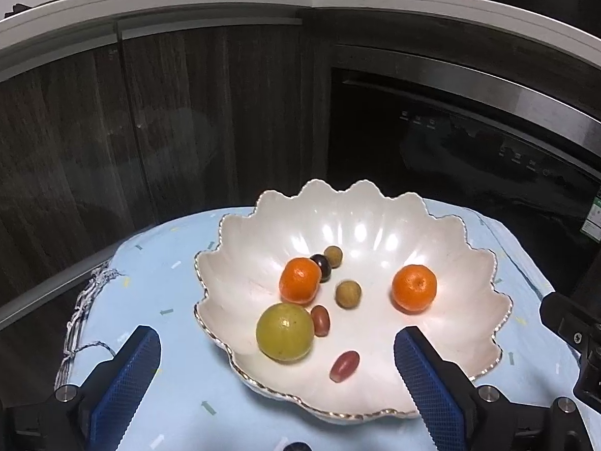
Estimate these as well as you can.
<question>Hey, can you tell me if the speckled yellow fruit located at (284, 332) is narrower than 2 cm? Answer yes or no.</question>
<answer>no</answer>
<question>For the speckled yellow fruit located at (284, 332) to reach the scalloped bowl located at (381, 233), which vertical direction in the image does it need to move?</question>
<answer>up</answer>
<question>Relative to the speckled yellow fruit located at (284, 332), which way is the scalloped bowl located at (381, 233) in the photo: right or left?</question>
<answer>right</answer>
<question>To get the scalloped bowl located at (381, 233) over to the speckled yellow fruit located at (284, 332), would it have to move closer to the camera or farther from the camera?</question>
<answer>closer</answer>
